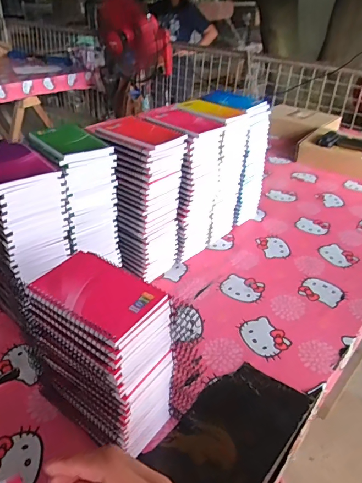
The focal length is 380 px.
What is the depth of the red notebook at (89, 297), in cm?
40.6
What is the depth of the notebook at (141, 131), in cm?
63.9
